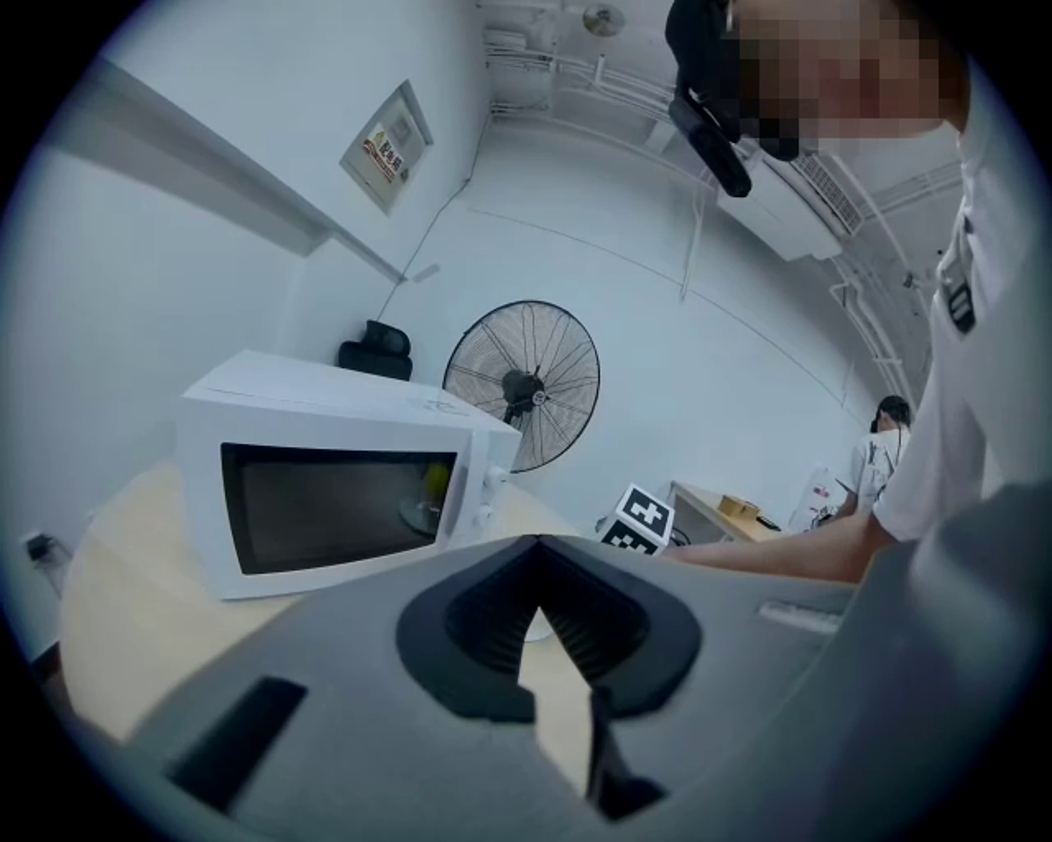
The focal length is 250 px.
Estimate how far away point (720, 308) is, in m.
1.555
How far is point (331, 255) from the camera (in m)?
0.827
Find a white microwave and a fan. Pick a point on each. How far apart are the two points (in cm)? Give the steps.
White microwave: pixel (322, 474), depth: about 20.8 cm
Fan: pixel (523, 364), depth: about 109.8 cm
Gap in the image plane: about 34.8 cm
Depth gap = 109.8 - 20.8 = 89.0 cm
Distance = sqrt(gap in the image plane^2 + depth gap^2) = sqrt(34.8^2 + 89.0^2) = 95.6 cm
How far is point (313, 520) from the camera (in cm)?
21.0
